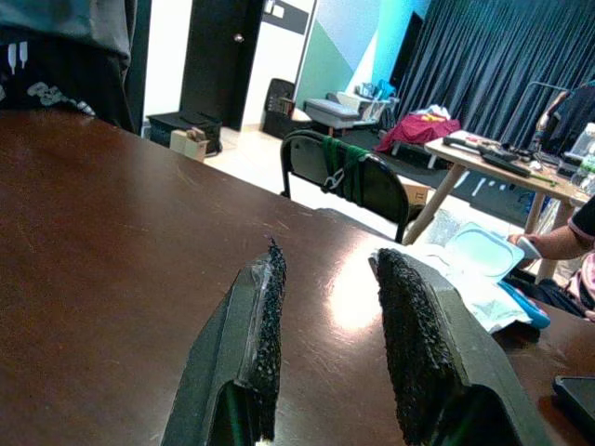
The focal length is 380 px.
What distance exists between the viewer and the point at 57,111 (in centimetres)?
69.6

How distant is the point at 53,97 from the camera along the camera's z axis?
27.35 inches

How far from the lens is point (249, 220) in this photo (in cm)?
49.2

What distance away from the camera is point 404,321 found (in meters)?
0.087

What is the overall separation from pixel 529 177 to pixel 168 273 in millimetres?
1214

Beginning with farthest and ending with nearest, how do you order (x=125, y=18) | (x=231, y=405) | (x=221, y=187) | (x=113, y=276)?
1. (x=125, y=18)
2. (x=221, y=187)
3. (x=113, y=276)
4. (x=231, y=405)

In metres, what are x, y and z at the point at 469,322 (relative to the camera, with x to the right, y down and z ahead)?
(0.035, 0.021, 0.076)

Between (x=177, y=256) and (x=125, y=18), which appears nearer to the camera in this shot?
(x=177, y=256)

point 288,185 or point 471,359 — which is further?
point 288,185

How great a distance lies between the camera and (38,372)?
23.5cm

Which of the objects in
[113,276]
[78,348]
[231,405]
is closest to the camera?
[231,405]

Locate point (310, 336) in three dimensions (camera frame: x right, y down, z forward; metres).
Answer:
(0.012, 0.099, 0.323)

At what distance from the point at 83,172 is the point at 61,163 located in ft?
0.120

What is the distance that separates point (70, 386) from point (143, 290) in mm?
104

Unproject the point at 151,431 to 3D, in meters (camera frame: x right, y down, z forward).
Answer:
(-0.085, 0.122, 0.219)

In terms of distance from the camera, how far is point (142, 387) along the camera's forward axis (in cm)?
24.3

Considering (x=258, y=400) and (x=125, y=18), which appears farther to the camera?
(x=125, y=18)

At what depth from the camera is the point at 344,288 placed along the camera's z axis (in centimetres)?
40.4

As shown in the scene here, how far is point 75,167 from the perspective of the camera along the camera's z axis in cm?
51.0

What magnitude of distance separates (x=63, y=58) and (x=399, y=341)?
0.794 metres

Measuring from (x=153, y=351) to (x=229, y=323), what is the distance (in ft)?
0.732

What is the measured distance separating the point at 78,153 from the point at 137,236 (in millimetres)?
246

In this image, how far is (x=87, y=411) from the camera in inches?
8.71
